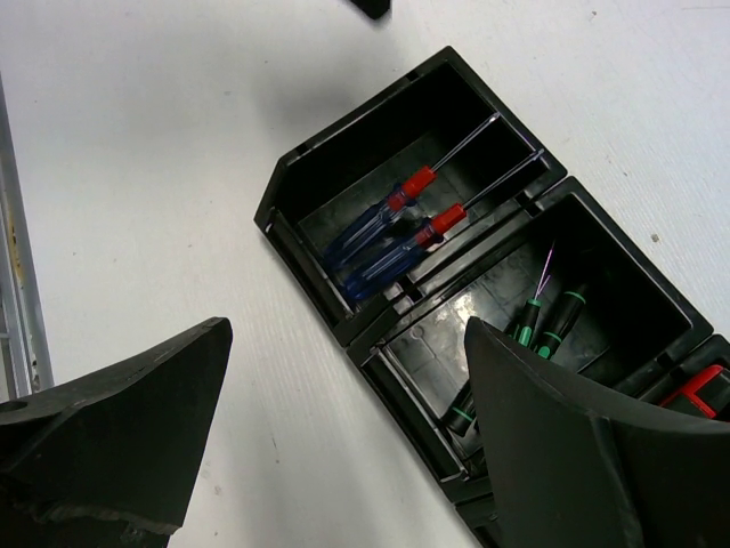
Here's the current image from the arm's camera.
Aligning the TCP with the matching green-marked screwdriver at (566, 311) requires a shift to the right.
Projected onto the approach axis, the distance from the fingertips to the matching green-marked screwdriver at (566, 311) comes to 0.099 m.
